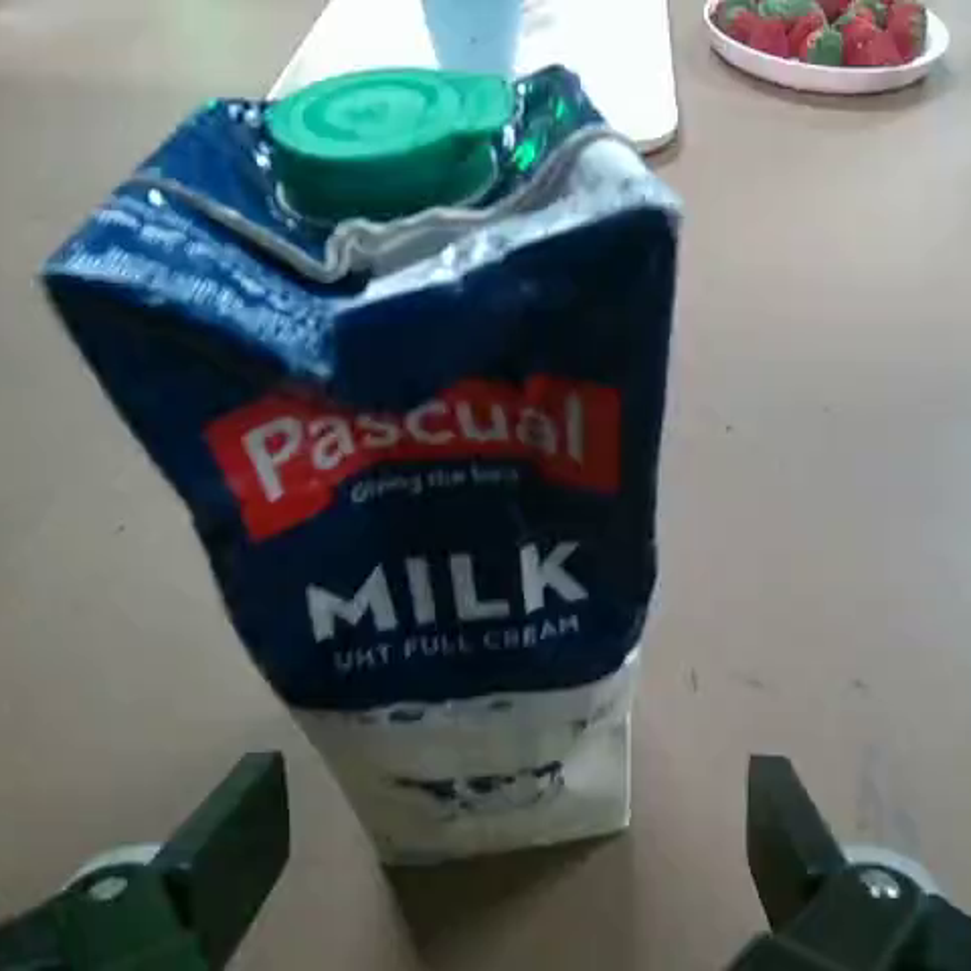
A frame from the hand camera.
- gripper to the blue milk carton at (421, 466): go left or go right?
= left
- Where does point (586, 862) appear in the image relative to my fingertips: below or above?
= below
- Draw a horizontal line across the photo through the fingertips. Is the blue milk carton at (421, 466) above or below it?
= above
